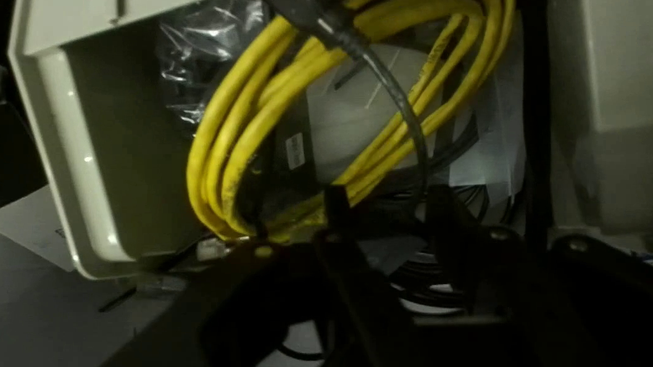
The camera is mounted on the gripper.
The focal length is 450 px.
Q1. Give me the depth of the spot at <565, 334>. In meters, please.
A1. 0.080 m

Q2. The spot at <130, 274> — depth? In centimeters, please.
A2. 19.9 cm

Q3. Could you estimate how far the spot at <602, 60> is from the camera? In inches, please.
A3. 4.1 in

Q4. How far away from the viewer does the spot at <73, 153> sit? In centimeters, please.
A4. 18.6 cm

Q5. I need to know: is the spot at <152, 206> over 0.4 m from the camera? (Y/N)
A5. N

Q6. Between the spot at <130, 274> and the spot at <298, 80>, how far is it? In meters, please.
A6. 0.115 m

